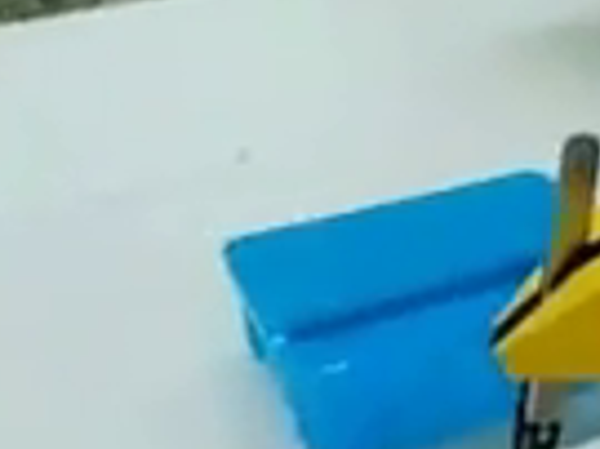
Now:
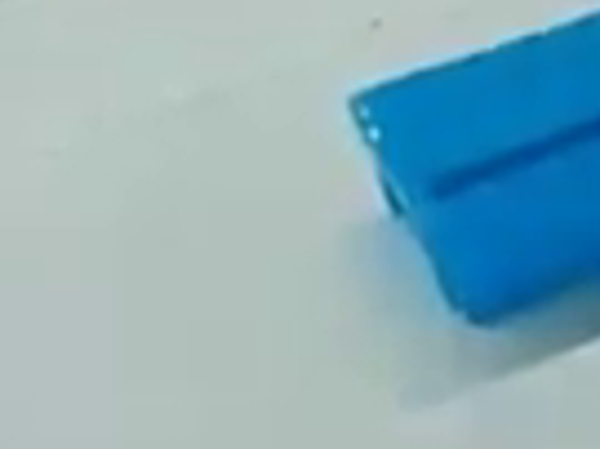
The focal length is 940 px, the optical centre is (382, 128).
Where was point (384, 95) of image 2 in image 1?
[257, 242]
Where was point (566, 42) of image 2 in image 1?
[431, 209]
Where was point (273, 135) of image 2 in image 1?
[138, 256]
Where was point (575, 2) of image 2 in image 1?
[436, 157]
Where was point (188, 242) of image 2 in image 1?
[55, 355]
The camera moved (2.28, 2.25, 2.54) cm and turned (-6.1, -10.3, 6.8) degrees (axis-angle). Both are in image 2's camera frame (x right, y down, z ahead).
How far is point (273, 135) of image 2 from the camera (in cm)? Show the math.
In image 1: (138, 256)
Lens distortion: too large to triangulate
Depth by eye: about 51.6 cm
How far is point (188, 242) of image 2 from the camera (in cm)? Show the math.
In image 1: (55, 355)
Lens distortion: too large to triangulate
Depth by eye: about 43.0 cm
